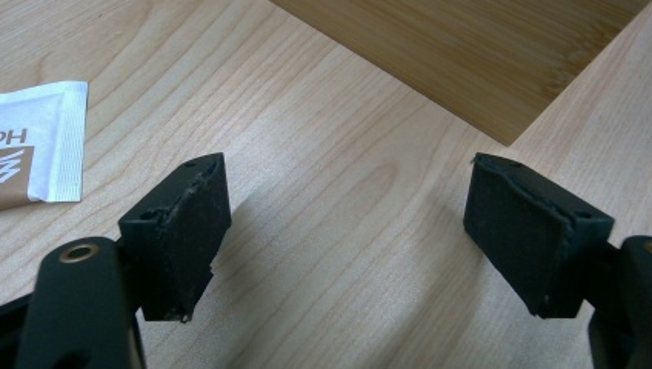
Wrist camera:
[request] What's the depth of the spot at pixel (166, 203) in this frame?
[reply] 6 cm
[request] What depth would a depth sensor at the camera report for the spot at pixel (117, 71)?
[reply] 13 cm
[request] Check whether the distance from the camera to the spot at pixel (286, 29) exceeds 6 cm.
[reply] yes
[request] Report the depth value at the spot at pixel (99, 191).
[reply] 11 cm
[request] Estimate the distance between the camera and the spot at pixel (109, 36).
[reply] 13 cm
